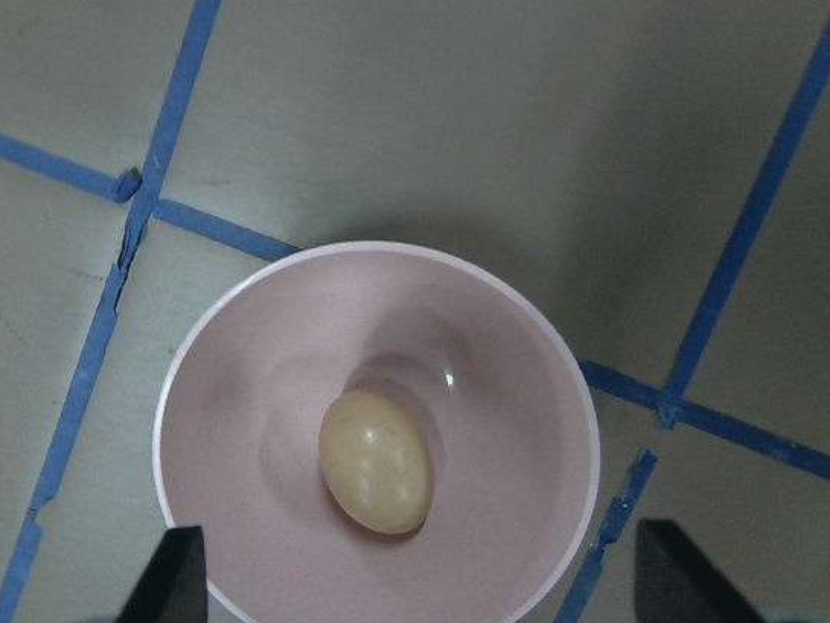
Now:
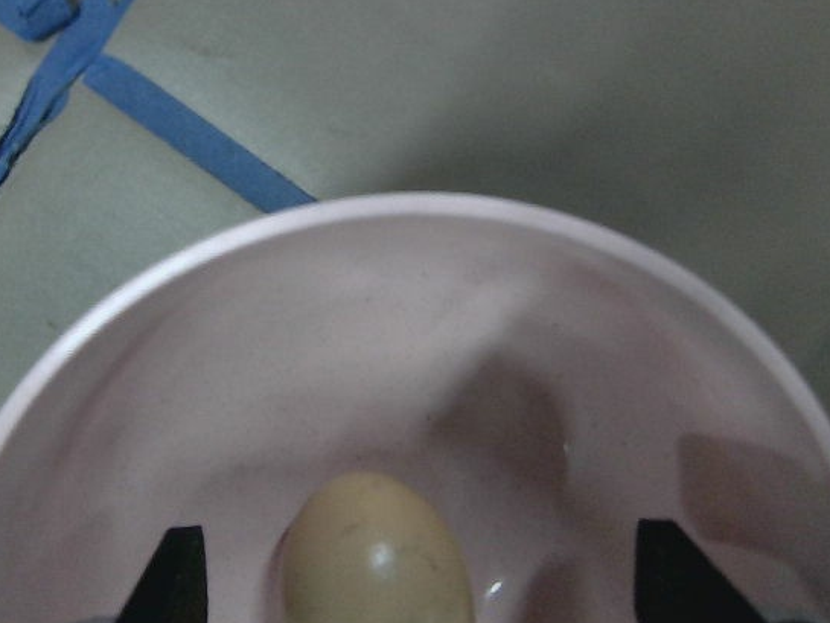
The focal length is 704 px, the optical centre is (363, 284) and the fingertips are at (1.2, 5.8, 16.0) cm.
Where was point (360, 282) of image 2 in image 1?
[325, 289]
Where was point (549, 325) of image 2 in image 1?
[425, 298]
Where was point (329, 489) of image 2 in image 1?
[335, 404]
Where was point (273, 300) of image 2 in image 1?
[280, 310]
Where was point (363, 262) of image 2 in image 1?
[321, 279]
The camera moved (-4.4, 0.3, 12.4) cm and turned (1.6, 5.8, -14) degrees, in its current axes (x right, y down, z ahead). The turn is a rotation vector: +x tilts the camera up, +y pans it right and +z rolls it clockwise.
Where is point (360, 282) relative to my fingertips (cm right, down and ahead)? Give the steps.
Same point in image 1: (325, 289)
Lens distortion: small
With the camera's turn undone = (325, 289) rotated by (-1.6, -5.8, 14) degrees = (251, 290)
Disparity in x = 251 - 360 = -109 px
Pixels from centre = 251 - 363 = -112 px
Depth = (focal length · move right - pixels from centre · move ahead) / disparity = (704 · (-4.4) - (-112) · 12.4) / (-109) = (-3097.6 - (-1388.8)) / (-109) = -1708.8 / (-109) = 15.7 cm
Right of the camera = (x - centre x) · depth / focal length = (360 - 363) · 15.7 / 704 = -0.1 cm
Down from the camera = (y - centre y) · depth / focal length = (282 - 284) · 15.7 / 704 = 0.0 cm
Offset = (right, down, depth) - fingertips = (-0.1, 0.0, 15.7) - (1.2, 5.8, 16.0) = (-1.3, -5.8, -0.3) cm
Between the fingers? no
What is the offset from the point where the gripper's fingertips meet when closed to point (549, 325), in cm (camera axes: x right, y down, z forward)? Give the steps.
Same point in image 1: (425, 298)
Lens distortion: small
With the camera's turn undone = (425, 298) rotated by (-1.6, -5.8, 14) degrees = (347, 323)
Disparity in x = 347 - 549 = -202 px
Pixels from centre = 347 - 363 = -16 px
Depth = (focal length · move right - pixels from centre · move ahead) / disparity = (704 · (-4.4) - (-16) · 12.4) / (-202) = (-3097.6 - (-198.4)) / (-202) = -2899.2 / (-202) = 14.4 cm
Right of the camera = (x - centre x) · depth / focal length = (549 - 363) · 14.4 / 704 = 3.8 cm
Down from the camera = (y - centre y) · depth / focal length = (325 - 284) · 14.4 / 704 = 0.8 cm
Offset = (right, down, depth) - fingertips = (3.8, 0.8, 14.4) - (1.2, 5.8, 16.0) = (2.6, -5.0, -1.6) cm
Between the fingers? no
